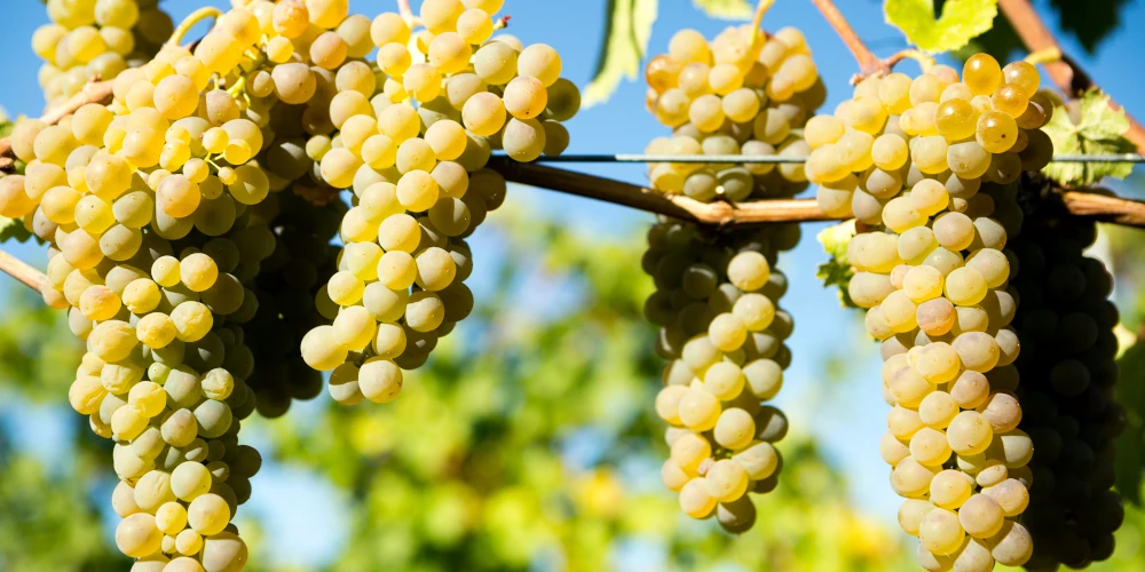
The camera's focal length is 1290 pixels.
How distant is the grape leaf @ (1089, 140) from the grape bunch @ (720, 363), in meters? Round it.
0.17 meters.

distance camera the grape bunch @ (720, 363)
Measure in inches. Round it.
18 inches.

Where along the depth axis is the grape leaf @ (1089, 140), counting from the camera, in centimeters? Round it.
48 centimeters.

